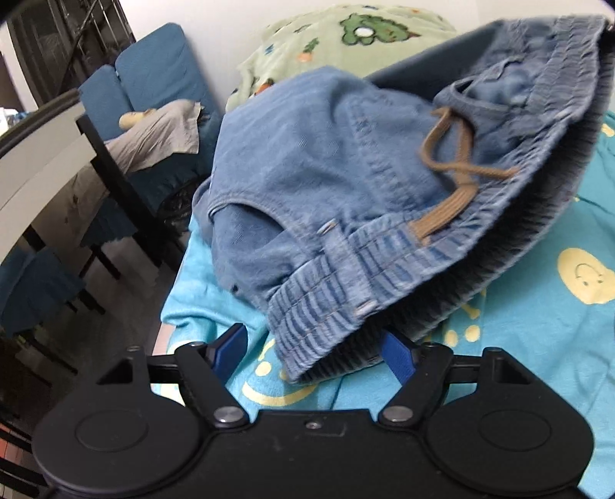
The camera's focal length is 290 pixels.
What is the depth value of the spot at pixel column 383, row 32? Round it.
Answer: Looking through the camera, the spot at pixel column 383, row 32 is about 20 inches away.
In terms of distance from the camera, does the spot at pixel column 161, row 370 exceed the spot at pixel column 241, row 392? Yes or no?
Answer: No.
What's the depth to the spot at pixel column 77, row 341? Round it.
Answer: The spot at pixel column 77, row 341 sits 37 inches from the camera.
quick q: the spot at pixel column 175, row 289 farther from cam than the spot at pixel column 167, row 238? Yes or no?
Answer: No.
